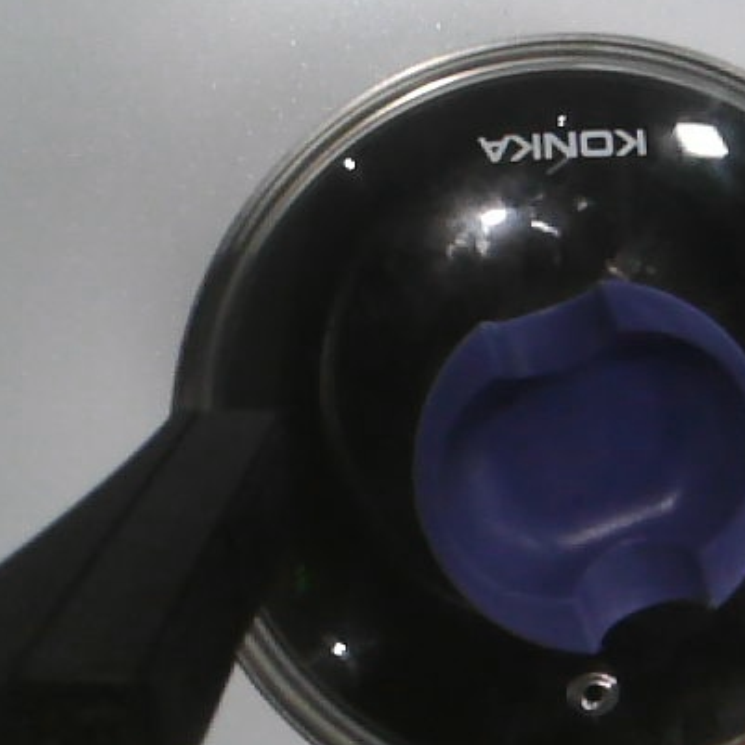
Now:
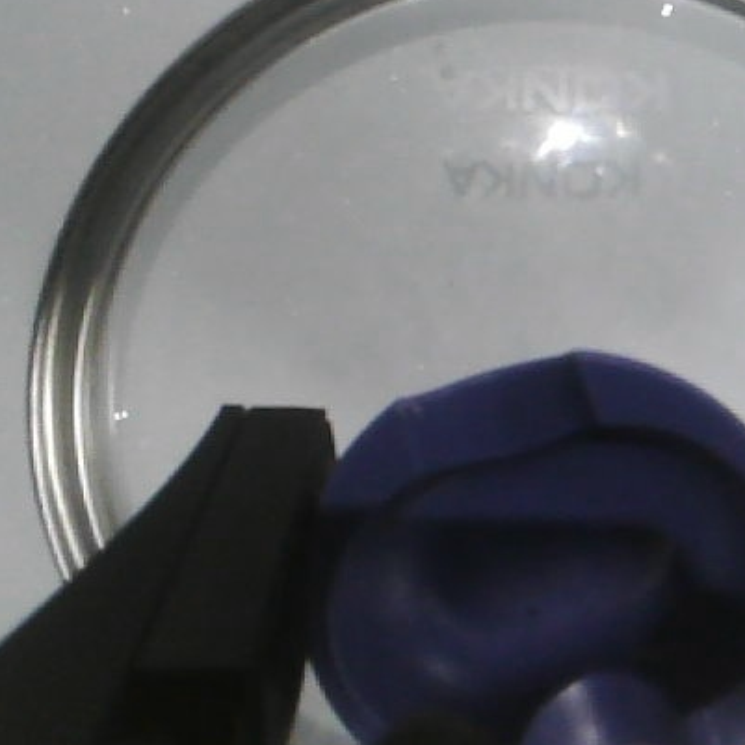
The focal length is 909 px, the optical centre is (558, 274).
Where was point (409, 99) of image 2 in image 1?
out of view
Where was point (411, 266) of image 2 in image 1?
out of view
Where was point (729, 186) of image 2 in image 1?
out of view
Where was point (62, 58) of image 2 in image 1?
out of view
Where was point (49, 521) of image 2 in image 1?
out of view
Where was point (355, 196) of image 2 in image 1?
out of view
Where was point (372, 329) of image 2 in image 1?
out of view
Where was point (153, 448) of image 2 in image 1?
out of view
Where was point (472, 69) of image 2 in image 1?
out of view
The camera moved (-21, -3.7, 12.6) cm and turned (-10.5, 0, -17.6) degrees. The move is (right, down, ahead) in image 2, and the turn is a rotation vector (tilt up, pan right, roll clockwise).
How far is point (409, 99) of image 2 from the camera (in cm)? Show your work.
In image 1: out of view, so can't triangulate
Depth by eye ≈ 15.5 cm
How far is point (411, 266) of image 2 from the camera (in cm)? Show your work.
In image 1: out of view, so can't triangulate
Depth by eye ≈ 16.0 cm
